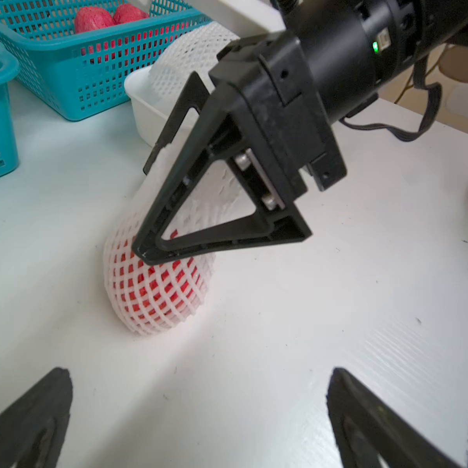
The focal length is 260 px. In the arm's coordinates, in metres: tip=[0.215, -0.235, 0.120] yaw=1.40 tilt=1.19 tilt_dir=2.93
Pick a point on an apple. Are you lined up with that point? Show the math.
Apple: pixel (151, 283)
Where the gripper would land if lowered vertically: (184, 425)
Error right in the image ≈ -0.028 m
Error up in the image ≈ 0.066 m
Image right, in the arm's axes = (cos(yaw), sin(yaw)) = (cos(1.40), sin(1.40)) = (0.170, 0.985)
Image up, in the arm's axes = (-sin(yaw), cos(yaw)) = (-0.985, 0.170)
Move = error right * image right + error up * image up = -0.028 * (0.170, 0.985) + 0.066 * (-0.985, 0.170) = (-0.070, -0.016) m
New position = tip + move = (0.215, -0.235) + (-0.070, -0.016) = (0.145, -0.251) m
Length of the move = sqrt((-0.070)^2 + (-0.016)^2) = 0.072 m
Lined up (within 0.02 m)? 0.072 >= 0.02, so no
